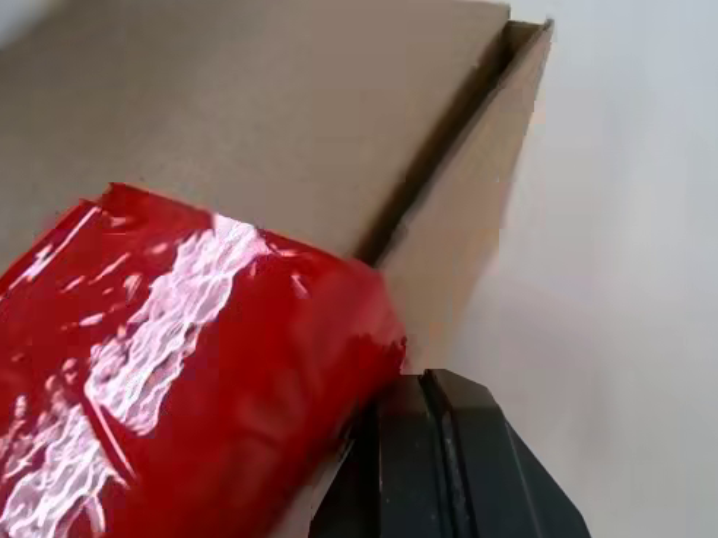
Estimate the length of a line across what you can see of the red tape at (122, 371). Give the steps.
True span ≈ 4.4 cm
Endpoints: (3, 274), (287, 505)
Apparent span = √((287 - 3)² + (505 - 274)²) = 366 px
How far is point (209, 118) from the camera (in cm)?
8.7
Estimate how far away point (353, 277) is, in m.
0.069
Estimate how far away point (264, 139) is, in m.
0.085
